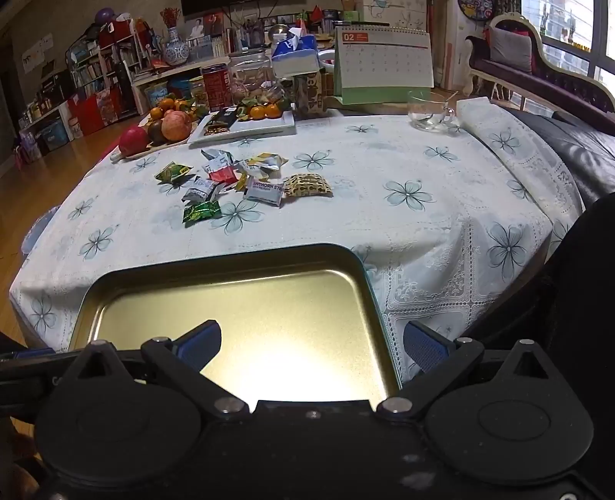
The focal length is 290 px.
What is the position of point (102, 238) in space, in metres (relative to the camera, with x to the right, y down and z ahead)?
(-0.348, -0.024, 0.374)

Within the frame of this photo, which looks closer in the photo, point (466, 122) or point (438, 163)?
point (438, 163)

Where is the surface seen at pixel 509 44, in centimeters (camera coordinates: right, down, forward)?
(152.1, -163.6, 139.2)

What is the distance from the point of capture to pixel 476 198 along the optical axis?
358 millimetres

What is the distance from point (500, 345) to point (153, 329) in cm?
32.4

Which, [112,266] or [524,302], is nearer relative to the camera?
[524,302]

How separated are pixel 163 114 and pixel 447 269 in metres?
0.833

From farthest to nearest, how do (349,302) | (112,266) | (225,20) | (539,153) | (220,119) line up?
(225,20) → (220,119) → (539,153) → (112,266) → (349,302)

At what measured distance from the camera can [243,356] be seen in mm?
234

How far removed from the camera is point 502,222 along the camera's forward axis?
1.082ft

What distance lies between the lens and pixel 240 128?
62.5 cm

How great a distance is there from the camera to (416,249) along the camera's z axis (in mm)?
330

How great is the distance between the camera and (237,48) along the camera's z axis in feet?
7.048

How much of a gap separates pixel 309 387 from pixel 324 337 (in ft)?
0.160

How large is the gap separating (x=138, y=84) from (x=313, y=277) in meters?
2.742

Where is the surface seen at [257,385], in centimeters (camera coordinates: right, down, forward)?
(-4.7, 10.8, 21.5)

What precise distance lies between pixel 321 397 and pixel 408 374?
0.379ft

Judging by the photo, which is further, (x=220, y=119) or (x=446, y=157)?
(x=220, y=119)

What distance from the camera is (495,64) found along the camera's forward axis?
1507 millimetres

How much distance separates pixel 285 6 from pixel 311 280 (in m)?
3.050

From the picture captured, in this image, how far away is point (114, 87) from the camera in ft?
6.456

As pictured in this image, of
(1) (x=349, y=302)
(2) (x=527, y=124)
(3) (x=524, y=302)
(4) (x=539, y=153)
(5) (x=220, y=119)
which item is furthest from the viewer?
(5) (x=220, y=119)

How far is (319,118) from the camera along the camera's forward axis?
64.6cm
